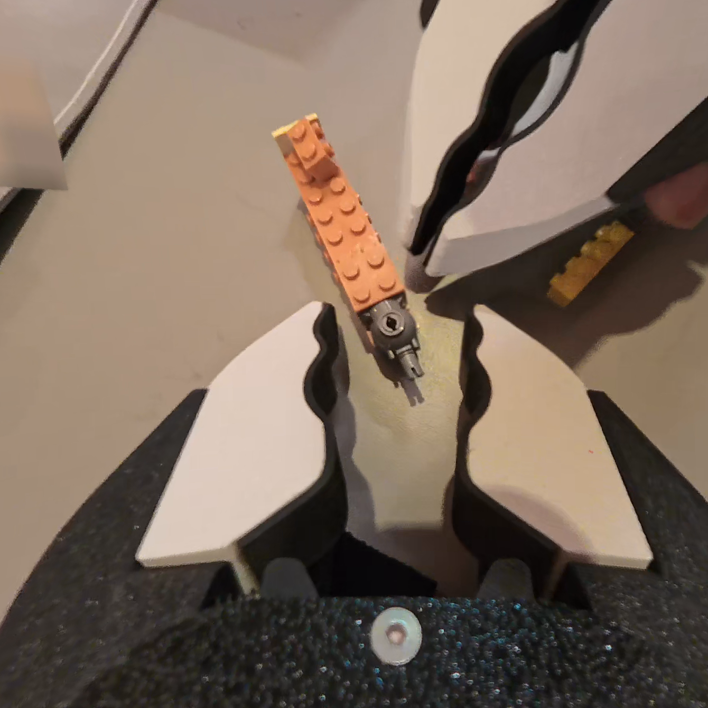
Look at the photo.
1. Point (102, 470) closer than 10 centimeters to the lens? Yes or no?
no
2. The orange brick assembly at (340, 217) closer than 7.8 centimeters to the lens? Yes or no?
no
3. The yellow brick at (589, 264) closer than 20 centimeters to the lens? Yes or no?
yes
4. The beige table at (170, 278) closer than 43 centimeters to the lens? Yes or no?
yes
5. Point (28, 374) closer than 10 centimeters to the lens? Yes or no?
no
6. Point (60, 441) closer than 30 centimeters to the lens? Yes or no?
yes
